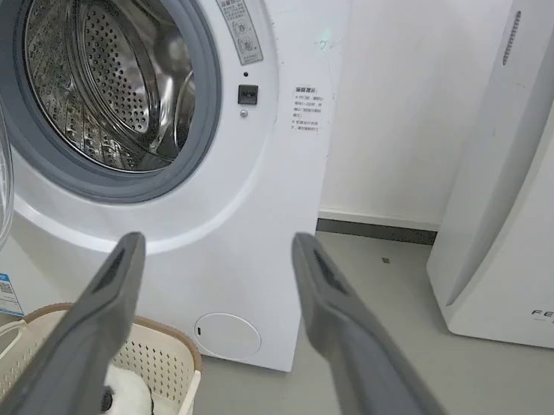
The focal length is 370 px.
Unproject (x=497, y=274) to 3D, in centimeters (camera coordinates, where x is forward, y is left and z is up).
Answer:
(68.6, -37.0, -11.5)

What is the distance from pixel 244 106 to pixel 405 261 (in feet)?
2.35

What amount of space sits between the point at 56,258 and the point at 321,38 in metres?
0.51

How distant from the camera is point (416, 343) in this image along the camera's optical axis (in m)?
0.76

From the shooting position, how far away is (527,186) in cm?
60.8

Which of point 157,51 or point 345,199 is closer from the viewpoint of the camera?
point 157,51

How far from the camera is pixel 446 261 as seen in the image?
82.5 centimetres

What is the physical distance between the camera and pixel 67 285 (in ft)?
1.93

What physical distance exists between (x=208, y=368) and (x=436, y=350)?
43.9 cm

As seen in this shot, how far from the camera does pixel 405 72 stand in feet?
2.82

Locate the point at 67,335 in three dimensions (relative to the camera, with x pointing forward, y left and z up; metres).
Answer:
(0.069, 0.043, -0.026)

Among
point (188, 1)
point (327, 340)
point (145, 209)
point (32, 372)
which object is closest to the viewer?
point (32, 372)

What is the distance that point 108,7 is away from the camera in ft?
2.38

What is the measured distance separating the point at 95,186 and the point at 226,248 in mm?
216

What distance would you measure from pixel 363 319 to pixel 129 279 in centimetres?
5.7

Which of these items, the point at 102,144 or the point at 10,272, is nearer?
the point at 10,272

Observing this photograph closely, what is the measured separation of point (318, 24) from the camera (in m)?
0.37

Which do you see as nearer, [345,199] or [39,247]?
[39,247]

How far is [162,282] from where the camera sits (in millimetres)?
558

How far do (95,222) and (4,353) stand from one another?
0.23 metres

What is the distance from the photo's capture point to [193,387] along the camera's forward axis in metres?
0.43

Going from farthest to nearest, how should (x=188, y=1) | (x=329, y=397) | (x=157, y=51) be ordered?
1. (x=157, y=51)
2. (x=329, y=397)
3. (x=188, y=1)

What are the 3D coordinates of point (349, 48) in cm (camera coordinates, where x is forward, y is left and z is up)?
(84.3, -15.3, 34.3)
